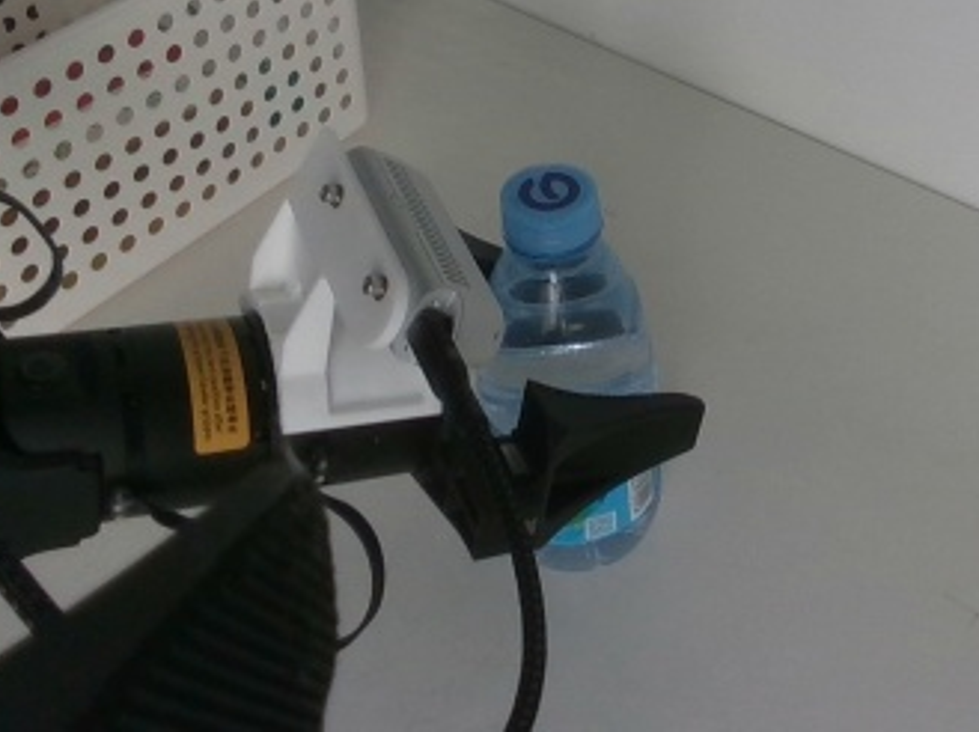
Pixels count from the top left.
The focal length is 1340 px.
Query: How far must the fingertips go to be at the bottle seen at (572, 346) in mm? A rough figure will do. Say it as you would aloud.
Result: Three hundred twenty-two millimetres.
